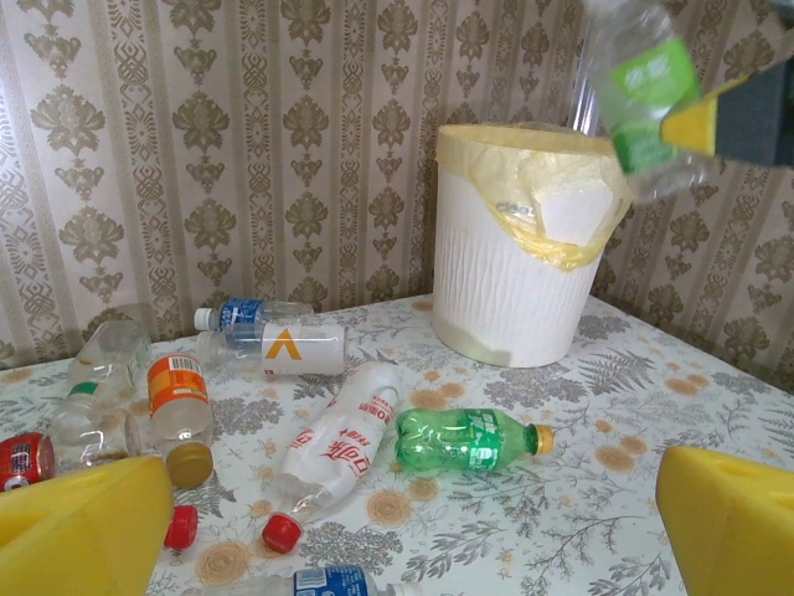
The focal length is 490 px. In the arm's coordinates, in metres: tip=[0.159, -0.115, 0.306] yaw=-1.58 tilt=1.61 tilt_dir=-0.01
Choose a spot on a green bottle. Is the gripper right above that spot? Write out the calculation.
Green bottle: pixel (453, 440)
Where the gripper would land: below the picture
Offset right in the picture ≈ 0.063 m
Offset up in the picture ≈ 0.306 m
Picture right, in the arm's axes = (cos(yaw), sin(yaw)) = (cos(-1.58), sin(-1.58)) = (-0.009, -1.000)
Picture up, in the arm's axes = (-sin(yaw), cos(yaw)) = (1.000, -0.009)
Move = offset right × picture right + offset up × picture up = 0.063 × (-0.009, -1.000) + 0.306 × (1.000, -0.009) = (0.305, -0.066) m
Goal = tip + move = (0.159, -0.115) + (0.305, -0.066) = (0.464, -0.181) m
Distance to move = √(0.305² + (-0.066)²) = 0.312 m
Lined up (within 0.02 m)? 0.312 ≥ 0.02, so no
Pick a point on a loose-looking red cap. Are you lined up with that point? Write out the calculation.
Loose-looking red cap: pixel (282, 533)
Where the gripper would land: below the picture
Offset right in the picture ≈ -0.083 m
Offset up in the picture ≈ 0.207 m
Picture right, in the arm's axes = (cos(yaw), sin(yaw)) = (cos(-1.58), sin(-1.58)) = (-0.009, -1.000)
Picture up, in the arm's axes = (-sin(yaw), cos(yaw)) = (1.000, -0.009)
Move = offset right × picture right + offset up × picture up = -0.083 × (-0.009, -1.000) + 0.207 × (1.000, -0.009) = (0.208, 0.081) m
Goal = tip + move = (0.159, -0.115) + (0.208, 0.081) = (0.367, -0.034) m
Distance to move = √(0.208² + 0.081²) = 0.223 m
Lined up (within 0.02 m)? 0.223 ≥ 0.02, so no
